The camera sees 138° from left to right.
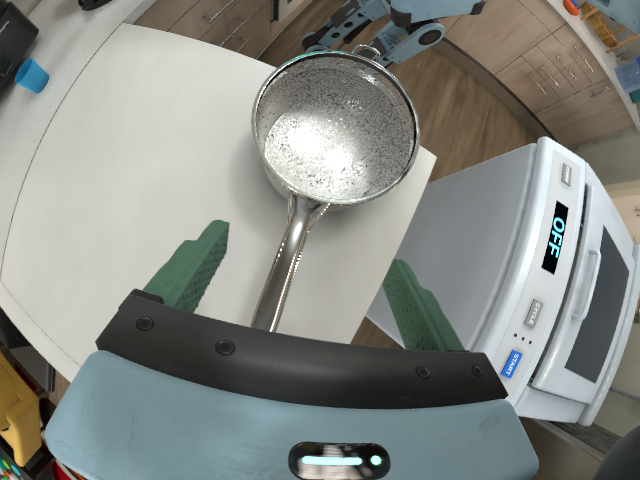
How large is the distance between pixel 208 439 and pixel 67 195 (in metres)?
0.50

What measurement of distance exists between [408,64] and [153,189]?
1.68m

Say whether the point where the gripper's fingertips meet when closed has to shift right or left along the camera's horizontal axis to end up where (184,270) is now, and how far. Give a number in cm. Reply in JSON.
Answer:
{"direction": "left", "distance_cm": 4.6}

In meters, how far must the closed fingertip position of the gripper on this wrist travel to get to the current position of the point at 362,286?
0.23

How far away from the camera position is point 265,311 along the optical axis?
0.26 meters

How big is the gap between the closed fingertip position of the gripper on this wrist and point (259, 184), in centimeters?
22.8

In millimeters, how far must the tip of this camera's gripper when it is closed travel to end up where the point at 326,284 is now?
215

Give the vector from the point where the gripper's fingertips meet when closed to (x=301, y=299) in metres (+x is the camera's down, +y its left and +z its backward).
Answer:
(0.072, 0.020, -0.204)

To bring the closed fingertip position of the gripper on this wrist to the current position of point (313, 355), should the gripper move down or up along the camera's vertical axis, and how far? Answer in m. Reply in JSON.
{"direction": "down", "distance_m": 0.019}

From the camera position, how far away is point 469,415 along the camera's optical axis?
0.158 ft

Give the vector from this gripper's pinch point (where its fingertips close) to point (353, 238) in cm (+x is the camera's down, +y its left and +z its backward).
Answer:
(-1.1, -5.2, -21.5)

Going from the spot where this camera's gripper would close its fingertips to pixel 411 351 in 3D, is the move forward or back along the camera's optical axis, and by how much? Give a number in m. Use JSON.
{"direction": "back", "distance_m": 0.084}

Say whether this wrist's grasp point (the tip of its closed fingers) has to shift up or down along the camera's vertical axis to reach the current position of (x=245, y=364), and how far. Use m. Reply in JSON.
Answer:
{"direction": "down", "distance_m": 0.018}

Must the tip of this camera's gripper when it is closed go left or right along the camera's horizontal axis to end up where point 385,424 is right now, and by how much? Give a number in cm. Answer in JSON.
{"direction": "right", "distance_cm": 1.9}

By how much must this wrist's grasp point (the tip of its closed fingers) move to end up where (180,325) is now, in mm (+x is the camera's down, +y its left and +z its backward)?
(11, 28, 97)

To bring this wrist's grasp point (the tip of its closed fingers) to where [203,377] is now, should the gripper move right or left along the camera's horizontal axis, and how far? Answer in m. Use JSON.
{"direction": "left", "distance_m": 0.018}

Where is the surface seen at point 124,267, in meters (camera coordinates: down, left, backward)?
(0.041, 0.289, -0.319)

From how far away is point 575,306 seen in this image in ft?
1.10

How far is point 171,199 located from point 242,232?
0.12 m

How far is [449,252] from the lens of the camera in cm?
63.7
